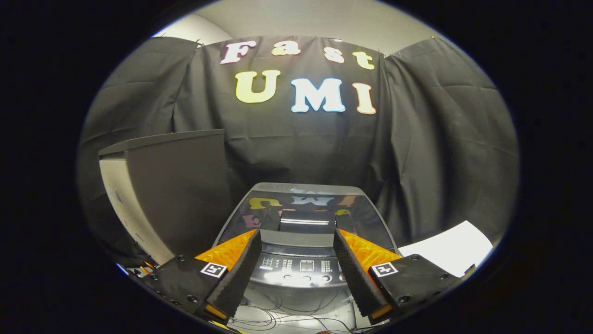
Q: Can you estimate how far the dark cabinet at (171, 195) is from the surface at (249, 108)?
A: 86.3 cm.
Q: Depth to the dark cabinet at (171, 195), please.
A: 20.6 cm.
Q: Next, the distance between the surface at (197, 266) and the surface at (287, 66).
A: 124.2 cm.
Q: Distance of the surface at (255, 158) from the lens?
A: 92.1 cm.
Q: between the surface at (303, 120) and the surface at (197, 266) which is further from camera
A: The surface at (303, 120).
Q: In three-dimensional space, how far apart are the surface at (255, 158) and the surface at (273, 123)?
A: 28.6 cm.
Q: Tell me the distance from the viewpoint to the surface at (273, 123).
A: 90.9 cm.
